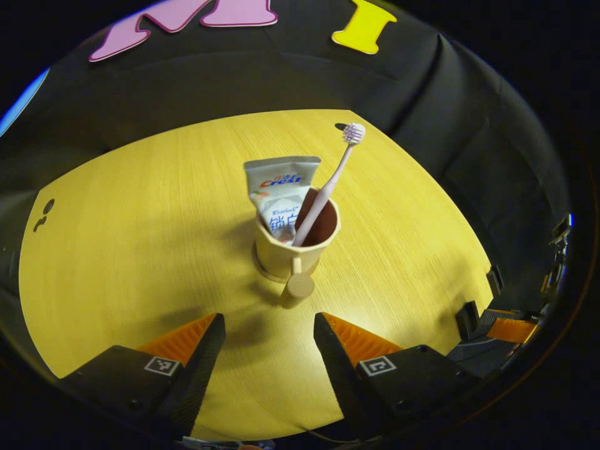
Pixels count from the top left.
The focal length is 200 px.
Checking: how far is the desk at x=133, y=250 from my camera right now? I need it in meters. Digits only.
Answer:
0.222
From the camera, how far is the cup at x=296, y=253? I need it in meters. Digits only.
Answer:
0.159
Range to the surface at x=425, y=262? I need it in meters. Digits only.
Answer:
0.304
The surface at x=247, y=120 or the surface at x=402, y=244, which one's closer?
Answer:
surface at x=402, y=244
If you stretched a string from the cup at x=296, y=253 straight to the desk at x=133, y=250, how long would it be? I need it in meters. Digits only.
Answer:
0.253
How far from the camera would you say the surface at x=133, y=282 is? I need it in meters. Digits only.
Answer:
0.198
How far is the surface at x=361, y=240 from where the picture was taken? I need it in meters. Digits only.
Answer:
0.304
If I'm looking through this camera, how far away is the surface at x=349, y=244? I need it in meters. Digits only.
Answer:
0.295
